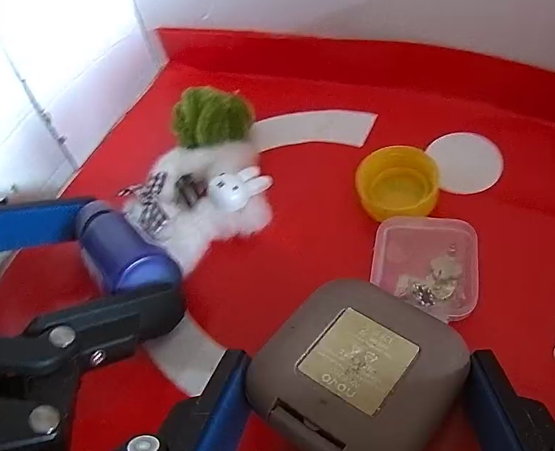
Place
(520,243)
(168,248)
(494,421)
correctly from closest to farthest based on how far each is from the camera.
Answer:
1. (494,421)
2. (520,243)
3. (168,248)

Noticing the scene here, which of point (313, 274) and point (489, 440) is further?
point (313, 274)

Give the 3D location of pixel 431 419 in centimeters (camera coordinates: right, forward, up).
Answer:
(3.5, 9.2, -4.5)

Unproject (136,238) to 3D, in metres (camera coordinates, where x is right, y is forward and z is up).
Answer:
(-0.048, 0.146, -0.004)

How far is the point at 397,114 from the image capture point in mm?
185

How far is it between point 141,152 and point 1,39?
9.3 cm

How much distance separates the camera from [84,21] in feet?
0.654

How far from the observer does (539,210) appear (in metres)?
0.142

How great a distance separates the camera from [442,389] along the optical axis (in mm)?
94

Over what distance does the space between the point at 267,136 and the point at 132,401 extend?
12.4 centimetres

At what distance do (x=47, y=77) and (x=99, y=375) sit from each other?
0.143 metres

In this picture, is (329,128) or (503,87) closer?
(503,87)

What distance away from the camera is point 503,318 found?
0.124m

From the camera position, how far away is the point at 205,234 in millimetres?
162

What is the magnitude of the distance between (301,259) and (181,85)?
0.136 metres

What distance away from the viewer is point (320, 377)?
10.2 centimetres

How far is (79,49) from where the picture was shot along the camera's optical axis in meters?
0.203

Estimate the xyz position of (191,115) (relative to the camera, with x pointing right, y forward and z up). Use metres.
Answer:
(-0.038, 0.185, 0.047)

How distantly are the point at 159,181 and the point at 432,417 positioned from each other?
0.136 meters

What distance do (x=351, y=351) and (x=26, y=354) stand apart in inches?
3.21

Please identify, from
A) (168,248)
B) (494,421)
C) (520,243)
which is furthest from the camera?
(168,248)

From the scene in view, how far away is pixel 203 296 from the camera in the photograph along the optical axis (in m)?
0.156

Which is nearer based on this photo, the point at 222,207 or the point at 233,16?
the point at 222,207
